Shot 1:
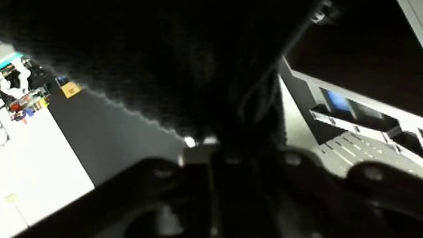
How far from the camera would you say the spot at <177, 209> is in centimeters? 12
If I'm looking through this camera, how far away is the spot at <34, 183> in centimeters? 534
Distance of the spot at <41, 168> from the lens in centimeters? 535
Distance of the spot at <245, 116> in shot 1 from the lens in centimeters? 14
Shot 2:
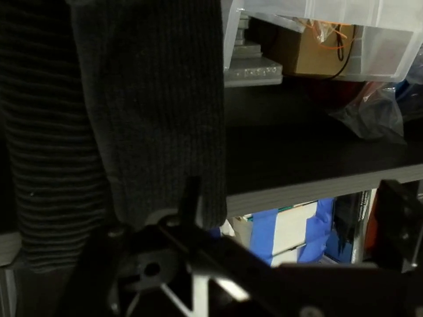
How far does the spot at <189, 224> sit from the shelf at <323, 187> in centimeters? 28
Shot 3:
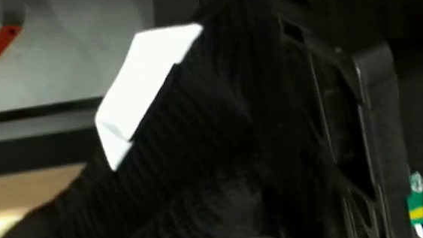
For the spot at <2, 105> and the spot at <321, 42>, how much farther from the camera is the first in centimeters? 85
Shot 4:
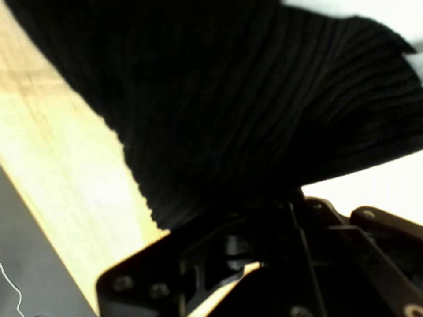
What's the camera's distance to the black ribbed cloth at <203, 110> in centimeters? 14
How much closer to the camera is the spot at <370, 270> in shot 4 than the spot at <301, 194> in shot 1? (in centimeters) 3
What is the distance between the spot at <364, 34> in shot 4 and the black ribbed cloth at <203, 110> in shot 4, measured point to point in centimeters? 8
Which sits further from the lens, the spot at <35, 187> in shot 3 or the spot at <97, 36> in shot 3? spot at <97, 36> in shot 3
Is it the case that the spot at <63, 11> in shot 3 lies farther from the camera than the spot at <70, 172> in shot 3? yes
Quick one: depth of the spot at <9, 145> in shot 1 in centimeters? 522
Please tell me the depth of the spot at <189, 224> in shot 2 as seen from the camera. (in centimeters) 12
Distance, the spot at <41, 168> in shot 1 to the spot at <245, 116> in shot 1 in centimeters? 557
